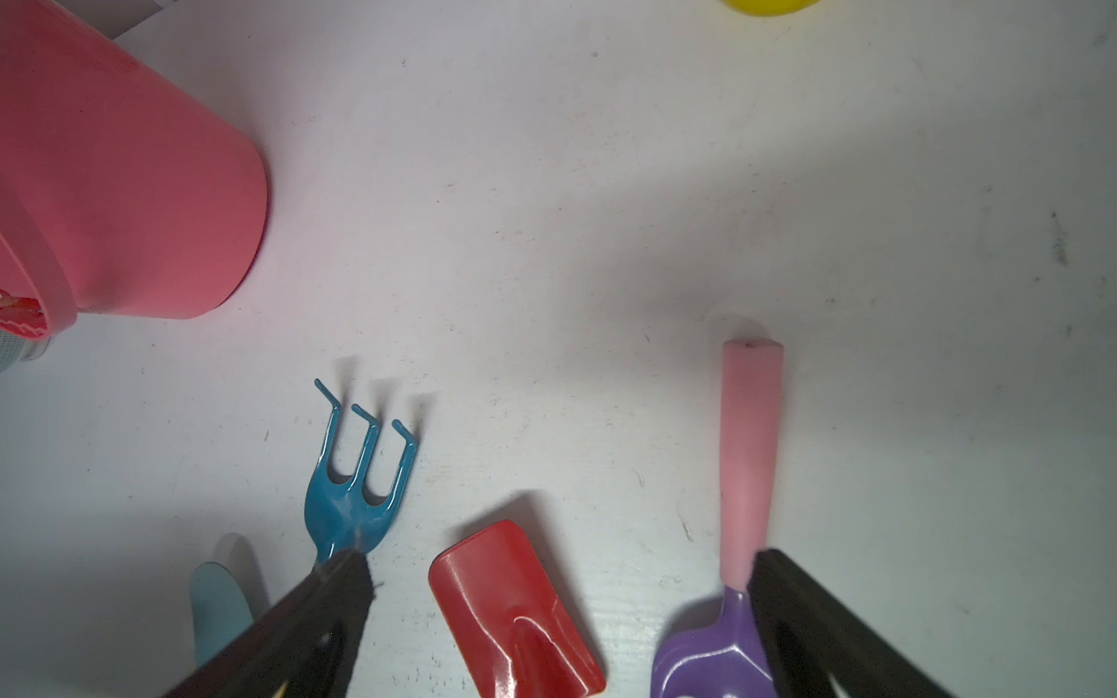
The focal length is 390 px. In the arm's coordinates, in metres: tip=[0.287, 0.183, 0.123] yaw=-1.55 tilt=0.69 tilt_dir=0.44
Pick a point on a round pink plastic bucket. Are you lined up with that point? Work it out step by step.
Round pink plastic bucket: at (134, 182)
Spot straight below the gripper: (633, 485)
Error right in the image ≈ -0.275 m
Error up in the image ≈ 0.157 m
Image right, in the arm's axes = (cos(yaw), sin(yaw)) = (cos(-1.55), sin(-1.55)) = (0.021, -1.000)
Image up, in the arm's axes = (-sin(yaw), cos(yaw)) = (1.000, 0.021)
Move = error right × image right + error up × image up = -0.275 × (0.021, -1.000) + 0.157 × (1.000, 0.021) = (0.151, 0.278) m
Goal = tip + move = (0.287, 0.183) + (0.151, 0.278) = (0.438, 0.461) m
Length of the move = √(0.151² + 0.278²) = 0.316 m
Lined up (within 0.02 m)? 0.316 ≥ 0.02, so no
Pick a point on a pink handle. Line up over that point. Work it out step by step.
Pink handle: at (750, 362)
Spot straight below the gripper: (633, 485)
Error right in the image ≈ 0.056 m
Error up in the image ≈ 0.055 m
Image right, in the arm's axes = (cos(yaw), sin(yaw)) = (cos(-1.55), sin(-1.55)) = (0.021, -1.000)
Image up, in the arm's axes = (-sin(yaw), cos(yaw)) = (1.000, 0.021)
Move = error right × image right + error up × image up = 0.056 × (0.021, -1.000) + 0.055 × (1.000, 0.021) = (0.056, -0.055) m
Goal = tip + move = (0.287, 0.183) + (0.056, -0.055) = (0.343, 0.128) m
Length of the move = √(0.056² + (-0.055)²) = 0.078 m
Lined up already (within 0.02 m)? 0.078 ≥ 0.02, so no
